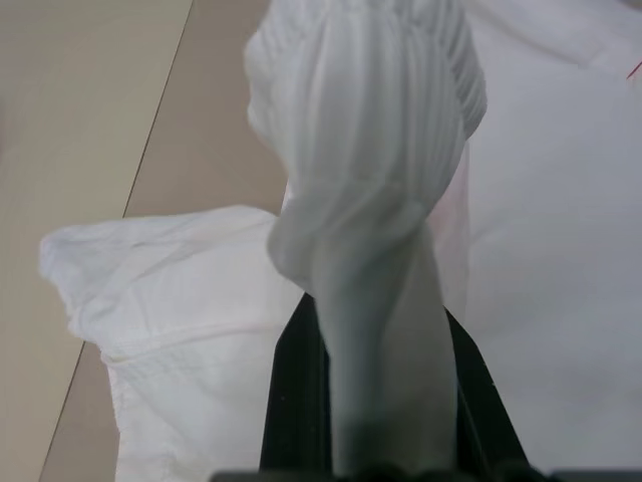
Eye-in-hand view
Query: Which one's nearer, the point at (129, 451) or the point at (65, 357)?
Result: For the point at (129, 451) versus the point at (65, 357), closer to the camera is the point at (129, 451).
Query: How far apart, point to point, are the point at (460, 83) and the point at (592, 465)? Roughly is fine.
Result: Going straight from the point at (460, 83) to the point at (592, 465) covers 146 millimeters.
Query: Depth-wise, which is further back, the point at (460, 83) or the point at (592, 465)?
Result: Of the point at (460, 83) and the point at (592, 465), the camera is farther from the point at (592, 465).
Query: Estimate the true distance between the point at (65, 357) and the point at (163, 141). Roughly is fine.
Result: Taking depth into account, the point at (65, 357) and the point at (163, 141) are 164 millimeters apart.
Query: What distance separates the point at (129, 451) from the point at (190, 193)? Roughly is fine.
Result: The segment joining the point at (129, 451) and the point at (190, 193) has a length of 154 millimeters.
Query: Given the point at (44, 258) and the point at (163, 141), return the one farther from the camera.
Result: When the point at (44, 258) and the point at (163, 141) are compared by camera distance, the farther is the point at (163, 141).
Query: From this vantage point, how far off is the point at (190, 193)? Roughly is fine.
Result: The point at (190, 193) appears at a camera distance of 262 millimeters.
